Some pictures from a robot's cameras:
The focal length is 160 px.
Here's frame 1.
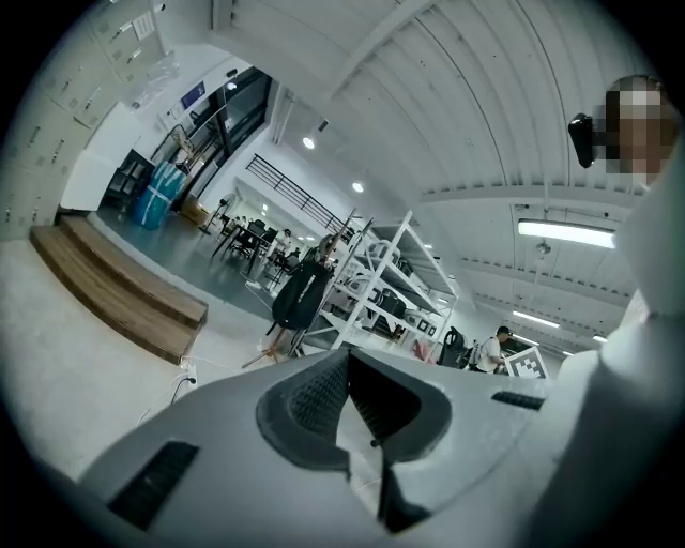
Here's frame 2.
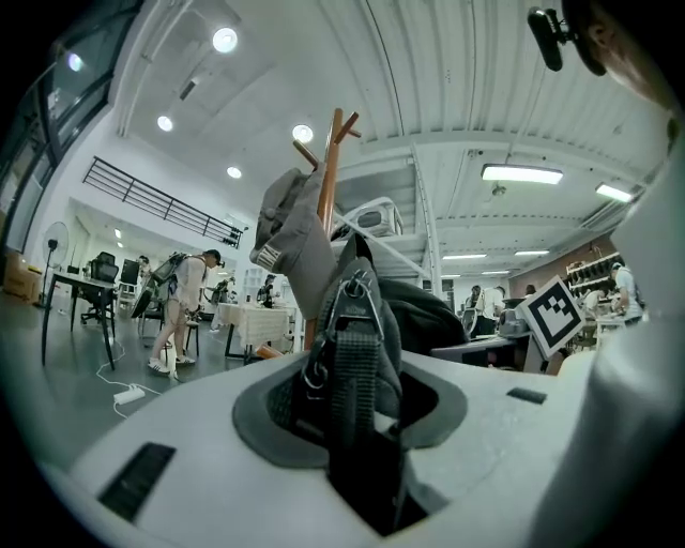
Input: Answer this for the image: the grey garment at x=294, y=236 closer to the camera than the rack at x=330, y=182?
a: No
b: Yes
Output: b
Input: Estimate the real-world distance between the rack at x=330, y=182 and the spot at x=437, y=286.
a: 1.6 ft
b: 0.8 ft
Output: a
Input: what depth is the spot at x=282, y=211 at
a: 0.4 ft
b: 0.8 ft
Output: b
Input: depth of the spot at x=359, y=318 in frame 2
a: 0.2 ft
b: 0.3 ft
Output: b
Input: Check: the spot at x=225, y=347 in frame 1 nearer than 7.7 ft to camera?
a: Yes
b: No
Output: a
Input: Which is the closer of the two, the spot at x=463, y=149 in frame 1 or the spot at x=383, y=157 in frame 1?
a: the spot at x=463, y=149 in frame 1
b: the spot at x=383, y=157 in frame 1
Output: a
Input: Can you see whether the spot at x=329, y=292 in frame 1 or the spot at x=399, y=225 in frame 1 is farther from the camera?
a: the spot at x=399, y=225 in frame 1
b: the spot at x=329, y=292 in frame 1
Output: b
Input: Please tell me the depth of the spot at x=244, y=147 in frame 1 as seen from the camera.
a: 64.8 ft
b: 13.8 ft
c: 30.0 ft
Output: b
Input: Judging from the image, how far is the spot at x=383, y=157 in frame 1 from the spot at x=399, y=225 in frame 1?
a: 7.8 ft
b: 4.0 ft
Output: b
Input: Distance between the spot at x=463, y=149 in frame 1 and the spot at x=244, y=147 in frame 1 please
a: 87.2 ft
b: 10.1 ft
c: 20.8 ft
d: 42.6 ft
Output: c
